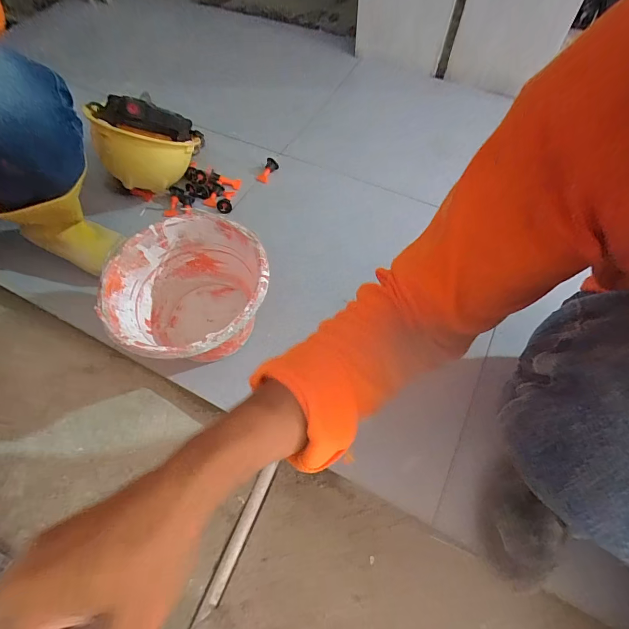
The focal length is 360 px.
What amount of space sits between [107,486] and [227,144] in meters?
0.799

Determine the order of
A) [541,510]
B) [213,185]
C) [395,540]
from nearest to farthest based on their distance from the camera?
1. [541,510]
2. [395,540]
3. [213,185]

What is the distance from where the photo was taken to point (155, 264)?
0.627m

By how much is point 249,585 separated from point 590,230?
22.85 inches

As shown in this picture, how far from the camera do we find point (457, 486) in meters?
0.533

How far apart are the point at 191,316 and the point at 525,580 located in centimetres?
63.3

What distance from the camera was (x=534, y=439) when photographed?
218mm

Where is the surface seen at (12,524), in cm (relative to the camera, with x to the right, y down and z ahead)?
(-45.7, 31.8, 55.0)

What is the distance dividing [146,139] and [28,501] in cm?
64.7

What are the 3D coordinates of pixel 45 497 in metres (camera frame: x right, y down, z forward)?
(-0.421, 0.287, 0.569)

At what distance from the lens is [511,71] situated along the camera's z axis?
99.4 centimetres

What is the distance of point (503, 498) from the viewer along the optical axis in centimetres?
50.8

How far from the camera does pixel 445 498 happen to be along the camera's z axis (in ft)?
1.725

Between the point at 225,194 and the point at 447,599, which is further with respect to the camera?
the point at 225,194

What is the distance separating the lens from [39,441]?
60.8 cm

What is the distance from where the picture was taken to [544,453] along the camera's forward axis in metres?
0.209

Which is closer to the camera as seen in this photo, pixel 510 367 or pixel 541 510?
pixel 541 510

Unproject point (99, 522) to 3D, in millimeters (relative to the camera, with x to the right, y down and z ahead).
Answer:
(-114, 110, 192)

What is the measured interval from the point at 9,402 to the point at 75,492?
0.219 m

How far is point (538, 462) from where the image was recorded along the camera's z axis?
0.715 ft

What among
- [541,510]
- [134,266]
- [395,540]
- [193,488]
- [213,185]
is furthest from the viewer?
[213,185]

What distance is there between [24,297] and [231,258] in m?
0.461
